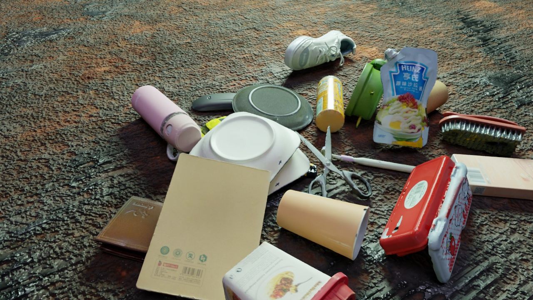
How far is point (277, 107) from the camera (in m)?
0.81
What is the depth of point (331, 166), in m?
0.66
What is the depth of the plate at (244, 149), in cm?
65.7
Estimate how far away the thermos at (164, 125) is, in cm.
74.5
